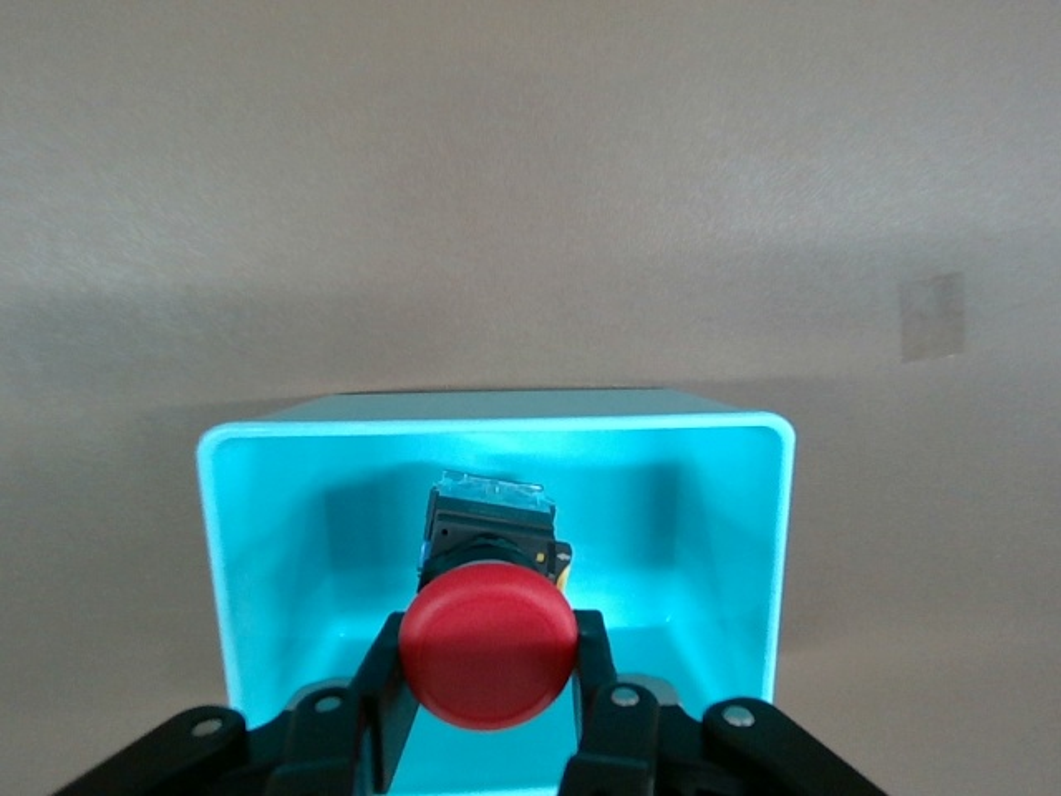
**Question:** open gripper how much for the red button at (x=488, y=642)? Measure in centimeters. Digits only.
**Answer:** 3.7

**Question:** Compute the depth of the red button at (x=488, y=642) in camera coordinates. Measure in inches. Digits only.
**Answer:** 5.2

